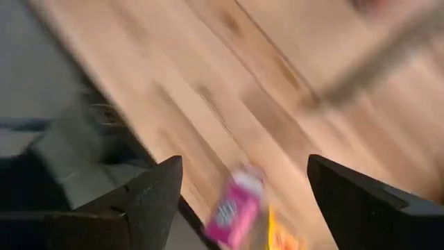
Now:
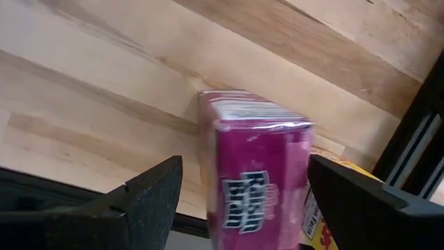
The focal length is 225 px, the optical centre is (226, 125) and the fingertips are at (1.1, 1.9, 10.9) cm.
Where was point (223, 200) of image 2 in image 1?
[217, 205]
